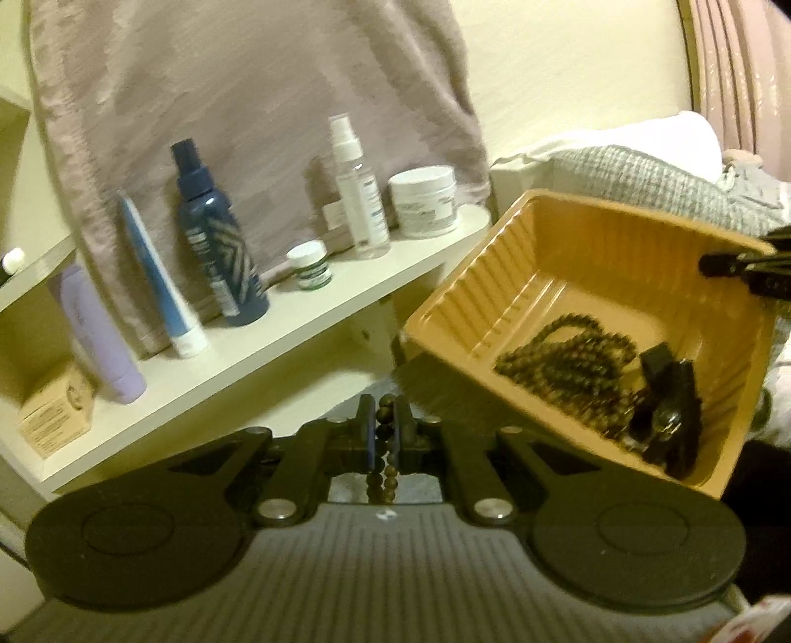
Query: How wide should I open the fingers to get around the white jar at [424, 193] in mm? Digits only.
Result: 56
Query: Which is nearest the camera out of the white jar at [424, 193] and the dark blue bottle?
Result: dark blue bottle
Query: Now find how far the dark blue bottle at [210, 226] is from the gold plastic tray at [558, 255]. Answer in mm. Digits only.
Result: 317
